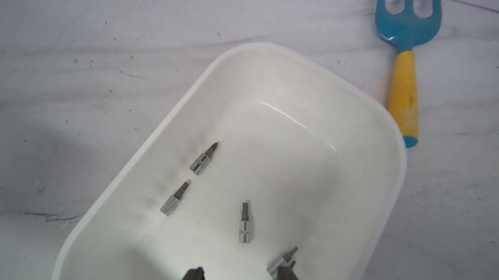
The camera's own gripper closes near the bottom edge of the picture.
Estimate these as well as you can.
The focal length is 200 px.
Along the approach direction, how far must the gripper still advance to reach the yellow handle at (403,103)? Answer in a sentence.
I'd say 14.5 centimeters.
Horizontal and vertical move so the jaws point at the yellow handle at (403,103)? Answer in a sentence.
Move 16.5 centimeters right and 4.9 centimeters up.
